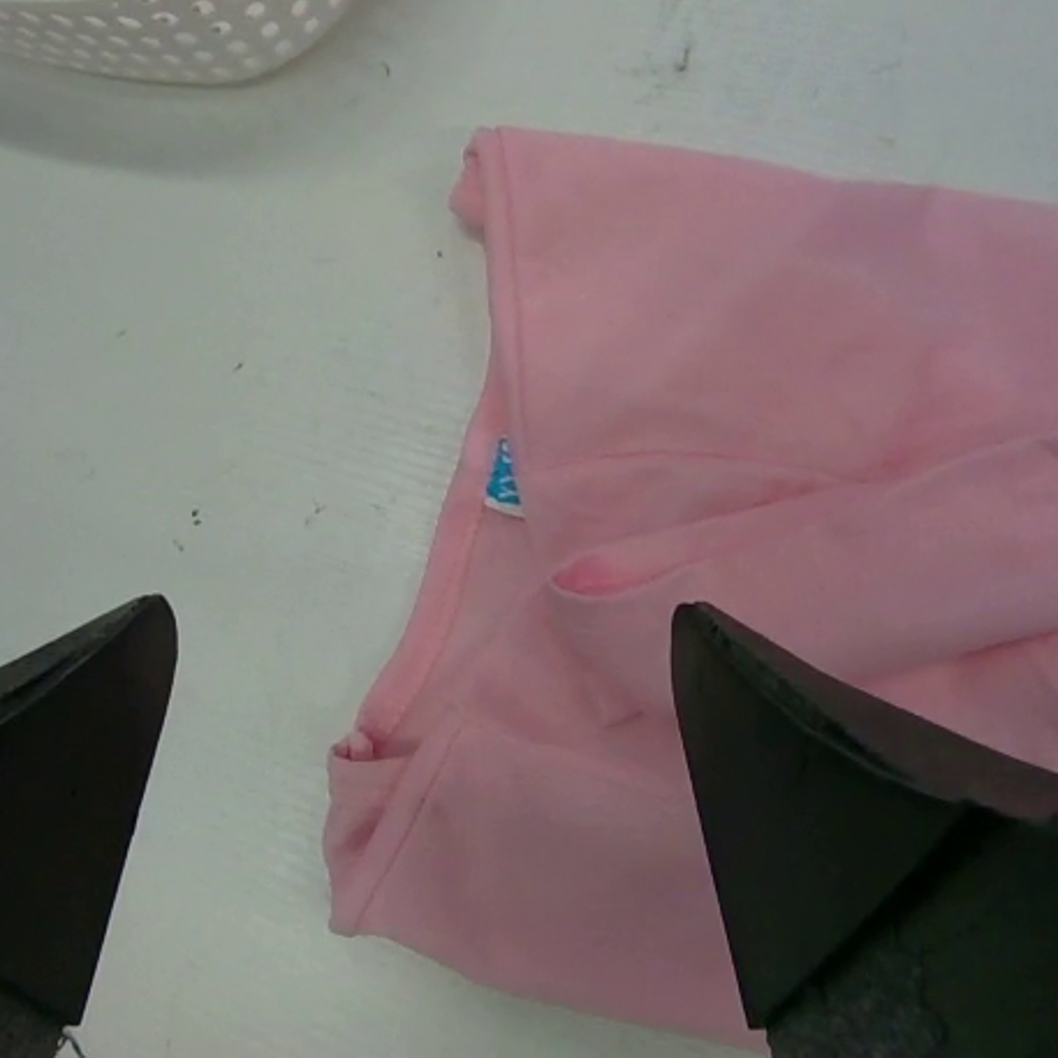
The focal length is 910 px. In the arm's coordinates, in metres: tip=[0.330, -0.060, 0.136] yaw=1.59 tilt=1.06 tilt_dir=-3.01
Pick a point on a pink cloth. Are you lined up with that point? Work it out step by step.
Pink cloth: at (880, 420)
Spot straight below the gripper: (521, 639)
Gap right in the picture ≈ 0.102 m
Gap up in the picture ≈ 0.062 m
Picture right, in the arm's axes = (cos(yaw), sin(yaw)) = (cos(1.59), sin(1.59)) = (-0.019, 1.000)
Picture up, in the arm's axes = (-sin(yaw), cos(yaw)) = (-1.000, -0.019)
Move = gap right · picture right + gap up · picture up = 0.102 · (-0.019, 1.000) + 0.062 · (-1.000, -0.019) = (-0.064, 0.101) m
Target = tip + move = (0.330, -0.060) + (-0.064, 0.101) = (0.266, 0.041) m
Length of the move = √((-0.064)² + 0.101²) = 0.120 m
Lined up (within 0.02 m)? 0.120 ≥ 0.02, so no
